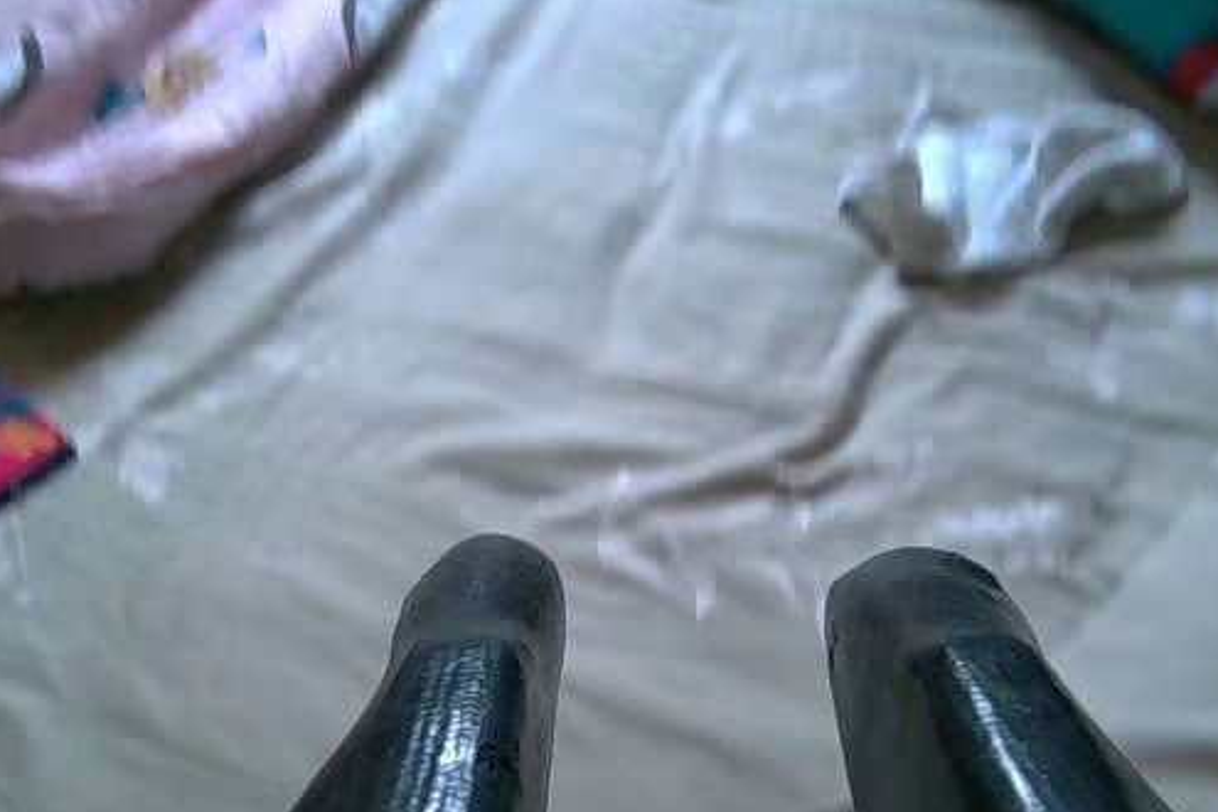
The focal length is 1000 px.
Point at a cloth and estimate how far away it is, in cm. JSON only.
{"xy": [1010, 183], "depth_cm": 62.0}
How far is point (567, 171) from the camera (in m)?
0.658
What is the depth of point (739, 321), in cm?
57.7
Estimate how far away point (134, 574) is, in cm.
46.4
